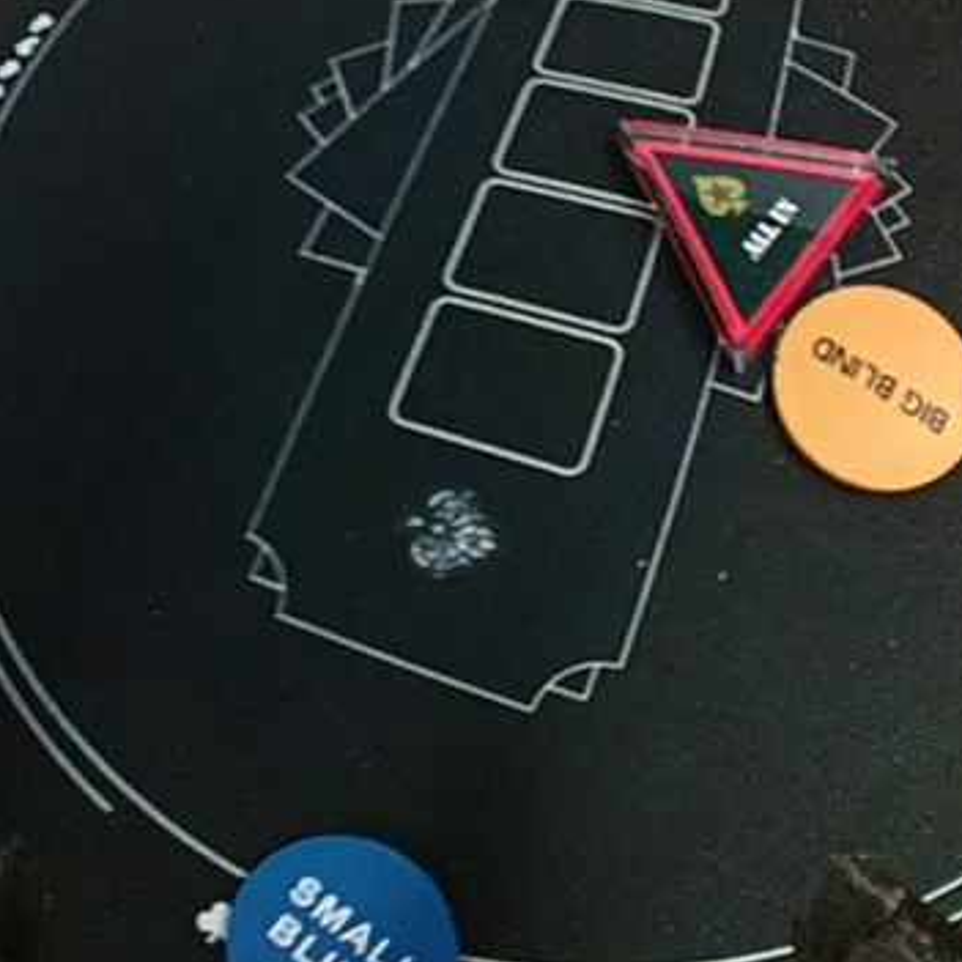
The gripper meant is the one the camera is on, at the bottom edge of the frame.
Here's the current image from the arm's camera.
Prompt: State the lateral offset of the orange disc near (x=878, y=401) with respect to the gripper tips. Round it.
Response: 10 cm right

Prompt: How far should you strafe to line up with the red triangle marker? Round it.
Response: 8 cm right

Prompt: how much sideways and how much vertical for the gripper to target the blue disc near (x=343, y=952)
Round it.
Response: 2 cm left and 8 cm down

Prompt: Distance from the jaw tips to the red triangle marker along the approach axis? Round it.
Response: 15 cm

